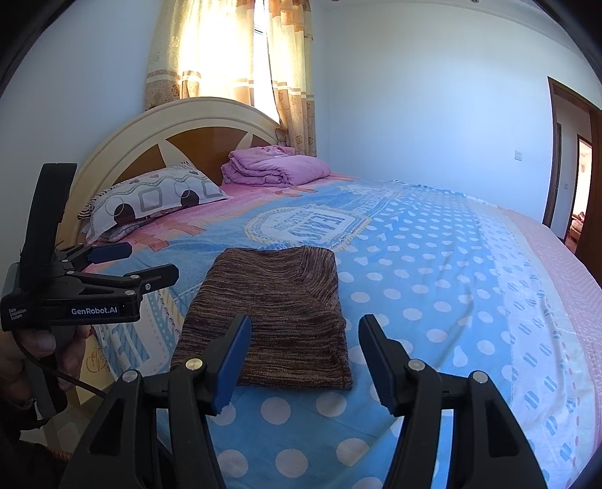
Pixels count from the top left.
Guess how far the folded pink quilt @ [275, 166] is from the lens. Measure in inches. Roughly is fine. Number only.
44
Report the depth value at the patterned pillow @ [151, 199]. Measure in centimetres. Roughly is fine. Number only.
63
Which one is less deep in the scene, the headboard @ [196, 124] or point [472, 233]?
point [472, 233]
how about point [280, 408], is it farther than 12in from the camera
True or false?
false
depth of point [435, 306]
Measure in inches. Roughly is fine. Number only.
12
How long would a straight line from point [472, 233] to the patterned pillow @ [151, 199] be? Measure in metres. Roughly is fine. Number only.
1.05
